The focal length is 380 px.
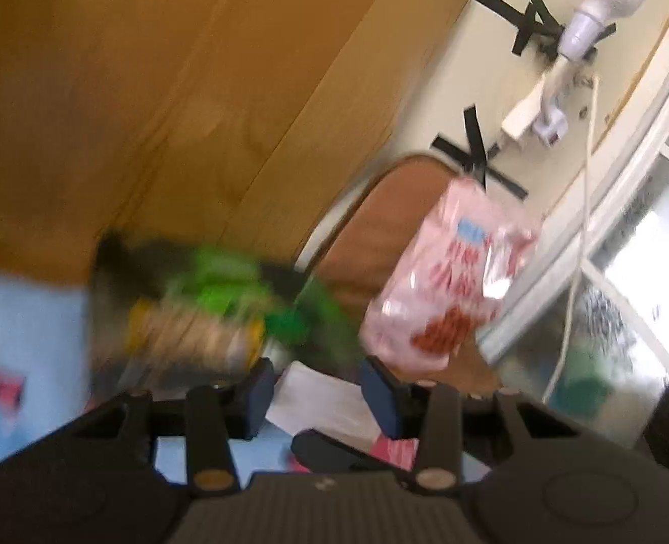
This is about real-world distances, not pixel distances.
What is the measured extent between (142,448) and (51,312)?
0.251 m

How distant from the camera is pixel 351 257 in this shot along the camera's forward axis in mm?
434

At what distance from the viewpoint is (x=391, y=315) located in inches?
16.28

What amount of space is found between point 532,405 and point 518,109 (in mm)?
399

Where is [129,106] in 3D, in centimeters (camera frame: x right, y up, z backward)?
(-15.5, 12.7, -23.6)

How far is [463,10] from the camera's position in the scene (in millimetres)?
291

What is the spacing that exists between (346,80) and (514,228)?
26.6 cm

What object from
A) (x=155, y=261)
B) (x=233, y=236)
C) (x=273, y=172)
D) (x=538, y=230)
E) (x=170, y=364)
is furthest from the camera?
(x=538, y=230)

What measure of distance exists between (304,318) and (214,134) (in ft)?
0.544

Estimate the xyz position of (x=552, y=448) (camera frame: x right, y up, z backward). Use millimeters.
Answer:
(46, -36, -63)

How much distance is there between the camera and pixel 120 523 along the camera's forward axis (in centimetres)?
4.3

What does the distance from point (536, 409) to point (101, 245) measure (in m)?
0.260

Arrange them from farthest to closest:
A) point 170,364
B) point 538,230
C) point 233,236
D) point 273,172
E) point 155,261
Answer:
point 538,230
point 233,236
point 273,172
point 155,261
point 170,364

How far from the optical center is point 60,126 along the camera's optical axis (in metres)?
0.217

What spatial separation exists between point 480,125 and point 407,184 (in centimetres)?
12.2

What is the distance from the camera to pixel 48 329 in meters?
0.225

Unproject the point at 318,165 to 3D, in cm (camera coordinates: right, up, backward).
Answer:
(-1.5, 9.9, -33.9)

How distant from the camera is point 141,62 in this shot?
0.216 meters

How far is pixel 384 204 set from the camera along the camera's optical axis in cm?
40.2

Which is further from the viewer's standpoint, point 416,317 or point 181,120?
point 416,317

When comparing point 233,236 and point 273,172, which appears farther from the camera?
point 233,236

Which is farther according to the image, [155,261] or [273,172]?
[273,172]

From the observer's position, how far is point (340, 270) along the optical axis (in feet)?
1.448
